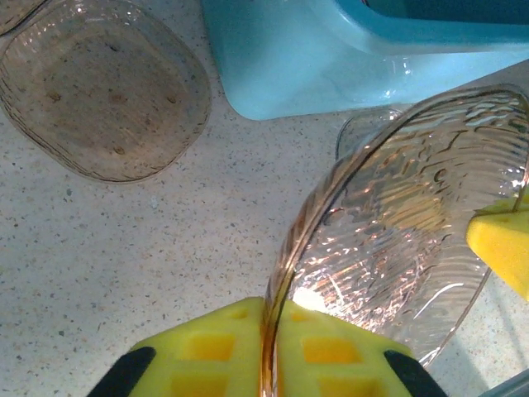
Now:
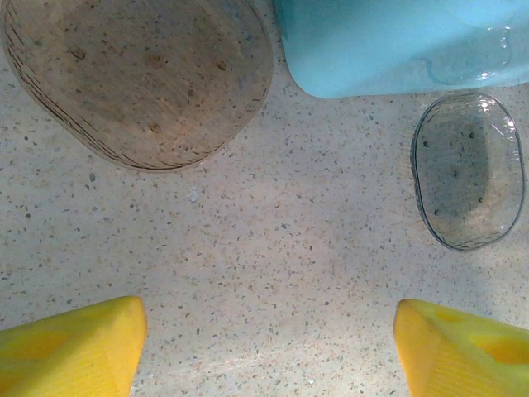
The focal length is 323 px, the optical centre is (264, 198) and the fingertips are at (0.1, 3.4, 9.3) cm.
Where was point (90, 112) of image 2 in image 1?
[66, 140]
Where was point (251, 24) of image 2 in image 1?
[193, 66]
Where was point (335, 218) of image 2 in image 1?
[277, 216]
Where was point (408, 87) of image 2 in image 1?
[325, 107]
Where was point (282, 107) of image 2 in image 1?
[224, 129]
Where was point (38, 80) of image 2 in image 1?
[23, 118]
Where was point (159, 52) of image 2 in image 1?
[120, 92]
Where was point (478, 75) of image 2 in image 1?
[383, 93]
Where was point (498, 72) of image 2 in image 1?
[399, 90]
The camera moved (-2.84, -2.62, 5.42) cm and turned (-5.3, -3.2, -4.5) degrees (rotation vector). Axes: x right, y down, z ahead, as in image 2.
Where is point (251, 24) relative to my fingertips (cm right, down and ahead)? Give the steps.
In image 1: (193, 66)
Lens distortion: small
With the camera's turn undone = (193, 66) rotated by (5.3, 3.2, 4.5) degrees = (221, 26)
Parallax in x = 221 - 251 = -30 px
Pixels from centre = 221 - 264 = -43 px
Depth = (focal length · move right - pixels from centre · move ahead) / parallax = (323 · (-2.84) - (-43) · 5.42) / (-30) = (-917.32 - (-233.06)) / (-30) = -684.26 / (-30) = 22.8 cm
Right of the camera = (x - centre x) · depth / focal length = (251 - 264) · 22.8 / 323 = -0.9 cm
Down from the camera = (y - centre y) · depth / focal length = (24 - 198) · 22.8 / 323 = -12.3 cm
Offset = (right, down, depth) - fingertips = (-0.9, -12.3, 22.8) - (0.1, 3.4, 9.3) = (-1.0, -15.7, 13.5) cm
Would closing now pinch that exact spot? no
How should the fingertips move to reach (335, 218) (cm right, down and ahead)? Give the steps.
In image 1: (277, 216)
Lens distortion: small
With the camera's turn undone = (277, 216) rotated by (5.3, 3.2, 4.5) degrees = (295, 188)
Parallax in x = 295 - 335 = -40 px
Pixels from centre = 295 - 264 = 31 px
Depth = (focal length · move right - pixels from centre · move ahead) / parallax = (323 · (-2.84) - 31 · 5.42) / (-40) = (-917.32 - 168.02) / (-40) = -1085.34 / (-40) = 27.1 cm
Right of the camera = (x - centre x) · depth / focal length = (335 - 264) · 27.1 / 323 = 6.0 cm
Down from the camera = (y - centre y) · depth / focal length = (218 - 198) · 27.1 / 323 = 1.7 cm
Offset = (right, down, depth) - fingertips = (6.0, 1.7, 27.1) - (0.1, 3.4, 9.3) = (5.9, -1.7, 17.8) cm
Would closing now pinch that exact spot? no
